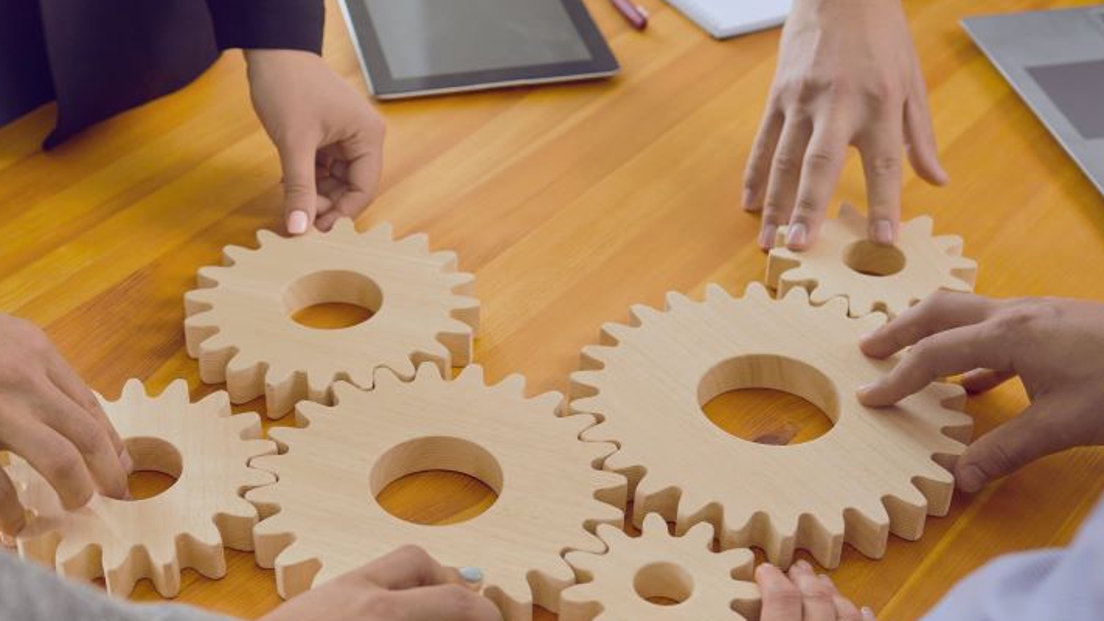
Can you tell how far the tablet at (465,16) is from the camera? In m, please.
about 1.44 m
